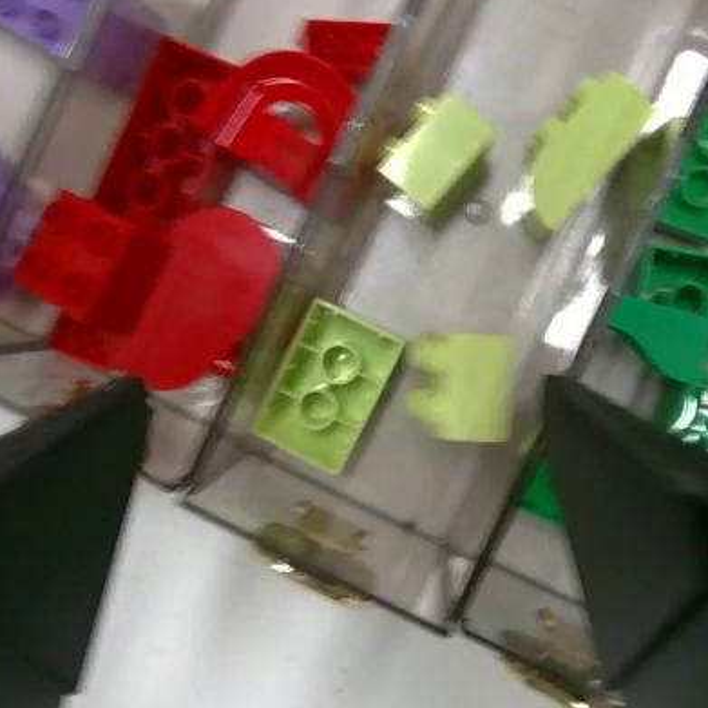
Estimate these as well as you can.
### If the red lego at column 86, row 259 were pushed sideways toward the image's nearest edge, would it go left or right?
left

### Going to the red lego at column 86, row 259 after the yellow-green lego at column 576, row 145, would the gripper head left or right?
left

